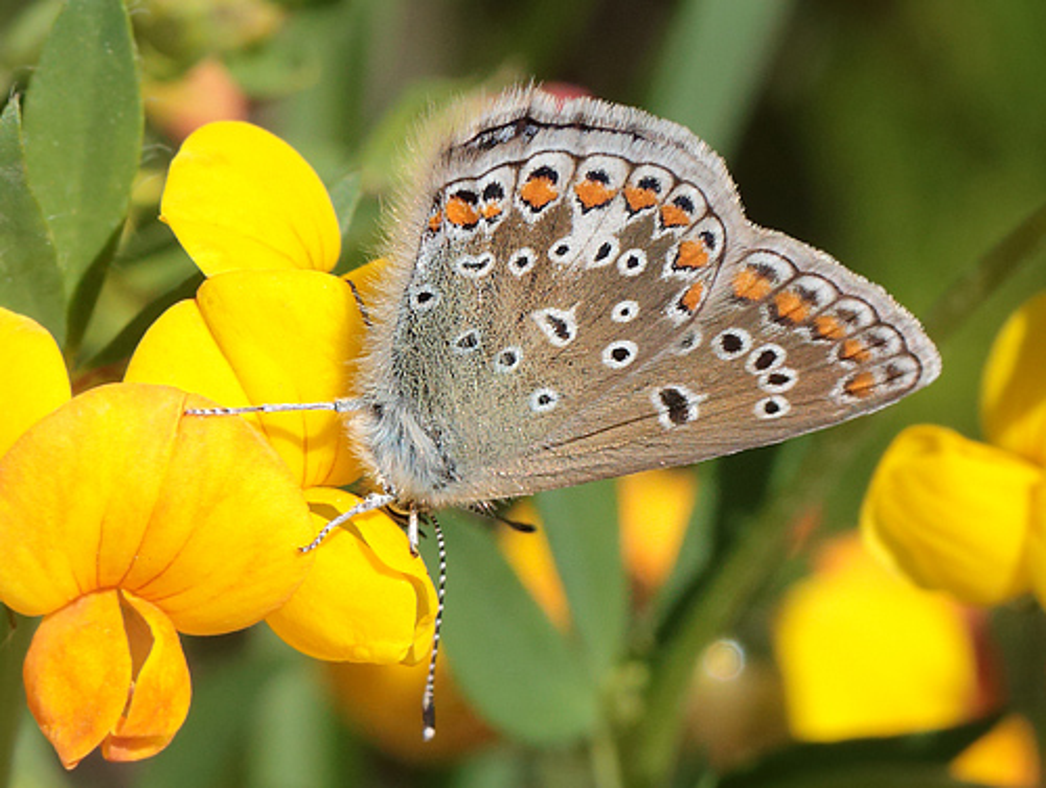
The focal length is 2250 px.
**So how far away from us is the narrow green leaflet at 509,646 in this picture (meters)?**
About 0.074m

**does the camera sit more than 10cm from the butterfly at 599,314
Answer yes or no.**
No

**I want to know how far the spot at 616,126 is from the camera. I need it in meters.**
About 0.065m

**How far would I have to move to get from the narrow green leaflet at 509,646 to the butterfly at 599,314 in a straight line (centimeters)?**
About 1.3cm

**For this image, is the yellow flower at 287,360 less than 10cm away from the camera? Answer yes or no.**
Yes

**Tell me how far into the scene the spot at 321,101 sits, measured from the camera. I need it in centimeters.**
About 9.5cm

